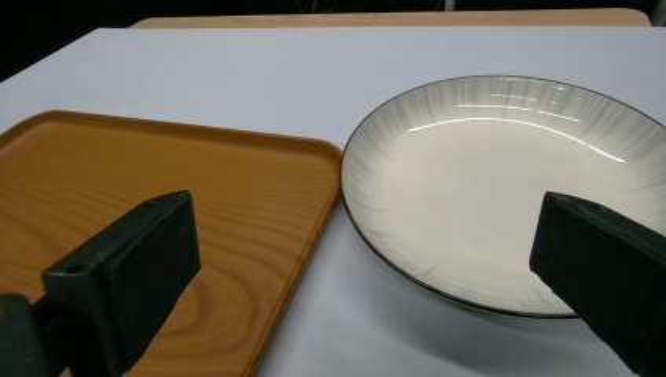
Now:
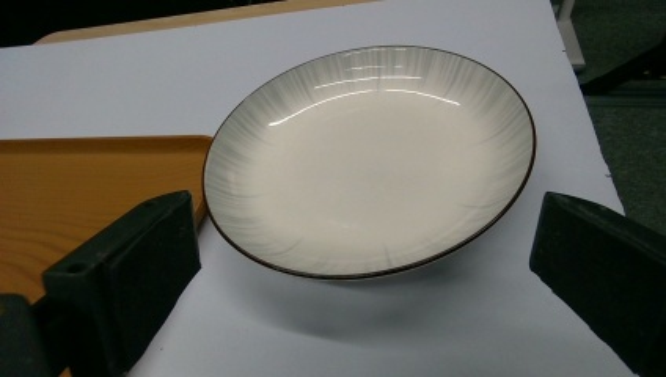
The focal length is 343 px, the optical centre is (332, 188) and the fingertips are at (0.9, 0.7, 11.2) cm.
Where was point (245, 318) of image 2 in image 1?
[377, 330]
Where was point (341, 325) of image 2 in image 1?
[481, 356]
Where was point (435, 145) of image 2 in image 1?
[572, 186]
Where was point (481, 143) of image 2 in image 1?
[628, 191]
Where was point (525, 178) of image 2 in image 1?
out of view
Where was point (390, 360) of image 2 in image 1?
out of view
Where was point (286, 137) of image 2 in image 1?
[407, 153]
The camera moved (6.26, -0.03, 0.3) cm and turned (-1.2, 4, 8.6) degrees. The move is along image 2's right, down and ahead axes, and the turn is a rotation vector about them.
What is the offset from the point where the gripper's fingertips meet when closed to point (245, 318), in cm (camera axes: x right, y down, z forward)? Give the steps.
Match in image 1: (377, 330)
Lens distortion: small
Without the rotation = (377, 330) rotated by (1.2, -4, -8.6) degrees = (372, 314)
Disparity in x = 372 - 245 = 127 px
Pixels from centre = 372 - 332 = 40 px
Depth = (focal length × move right - pixels from centre × move ahead) / disparity = (343 × 6.26 - 40 × 0.3) / 127 = (2147.18 - 12) / 127 = 2135.18 / 127 = 16.8 cm
Right of the camera = (x - centre x) × depth / focal length = (245 - 332) × 16.8 / 343 = -4.3 cm
Down from the camera = (y - centre y) × depth / focal length = (318 - 188) × 16.8 / 343 = 6.4 cm
From the fingertips = (right, down, depth) - fingertips = (-4.3, 6.4, 16.8) - (0.9, 0.7, 11.2) = (-5.2, 5.7, 5.6) cm
Would closing now pinch that exact spot? no
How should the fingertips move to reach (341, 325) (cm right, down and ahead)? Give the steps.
Match in image 1: (481, 356)
Lens distortion: small
Without the rotation = (481, 356) rotated by (1.2, -4, -8.6) degrees = (474, 321)
Disparity in x = 474 - 341 = 133 px
Pixels from centre = 474 - 332 = 142 px
Depth = (focal length × move right - pixels from centre × move ahead) / disparity = (343 × 6.26 - 142 × 0.3) / 133 = (2147.18 - 42.6) / 133 = 2104.58 / 133 = 15.8 cm
Right of the camera = (x - centre x) × depth / focal length = (341 - 332) × 15.8 / 343 = 0.4 cm
Down from the camera = (y - centre y) × depth / focal length = (325 - 188) × 15.8 / 343 = 6.3 cm
From the fingertips = (right, down, depth) - fingertips = (0.4, 6.3, 15.8) - (0.9, 0.7, 11.2) = (-0.5, 5.6, 4.6) cm
Would closing now pinch that exact spot? no
